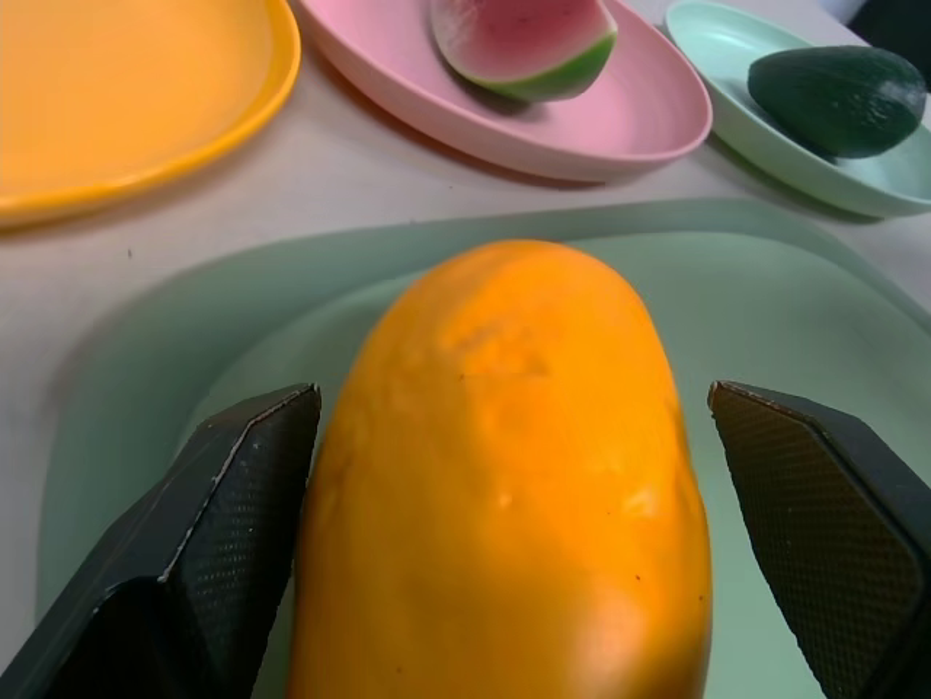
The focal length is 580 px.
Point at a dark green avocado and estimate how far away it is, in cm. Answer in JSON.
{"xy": [848, 101], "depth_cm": 26.0}
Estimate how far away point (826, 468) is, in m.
0.07
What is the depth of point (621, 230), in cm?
20.3
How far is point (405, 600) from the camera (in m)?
0.07
